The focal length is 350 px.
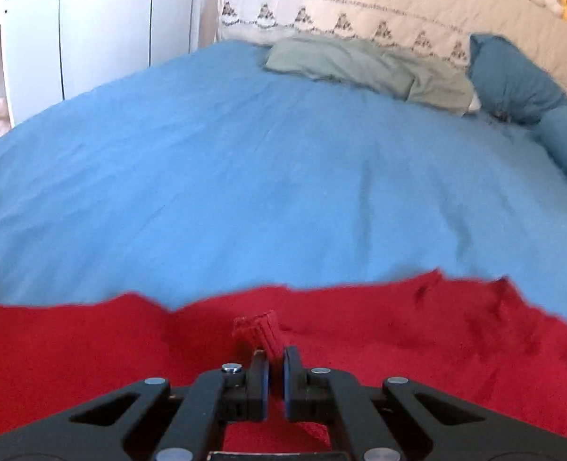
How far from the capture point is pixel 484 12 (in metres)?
1.008

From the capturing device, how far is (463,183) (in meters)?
0.498

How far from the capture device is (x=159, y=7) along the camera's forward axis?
1.026 metres

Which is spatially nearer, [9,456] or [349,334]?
[9,456]

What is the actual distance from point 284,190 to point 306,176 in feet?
0.156

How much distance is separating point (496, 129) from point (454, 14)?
571 millimetres

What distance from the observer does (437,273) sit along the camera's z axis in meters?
0.304

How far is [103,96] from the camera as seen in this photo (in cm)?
59.3

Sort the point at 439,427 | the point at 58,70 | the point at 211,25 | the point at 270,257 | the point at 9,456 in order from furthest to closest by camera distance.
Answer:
the point at 211,25
the point at 58,70
the point at 270,257
the point at 439,427
the point at 9,456

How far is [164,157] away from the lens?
429 millimetres

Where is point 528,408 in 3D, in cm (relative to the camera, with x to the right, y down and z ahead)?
(18.5, 12.5, 19.1)

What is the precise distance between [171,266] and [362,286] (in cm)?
15.9

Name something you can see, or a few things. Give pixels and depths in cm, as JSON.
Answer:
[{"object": "red garment", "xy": [423, 340], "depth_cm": 24.0}, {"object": "blue bedsheet", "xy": [282, 175], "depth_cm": 42.5}, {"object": "grey-green pillow", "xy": [367, 66], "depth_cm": 90.1}, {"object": "headboard", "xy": [376, 0], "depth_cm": 109.1}]

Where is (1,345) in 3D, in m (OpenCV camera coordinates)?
(-0.210, 0.076, 0.187)

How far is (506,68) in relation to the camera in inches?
38.85

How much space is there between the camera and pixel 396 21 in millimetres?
1115

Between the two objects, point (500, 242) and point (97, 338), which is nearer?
point (97, 338)

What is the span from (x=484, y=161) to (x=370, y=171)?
0.317 meters
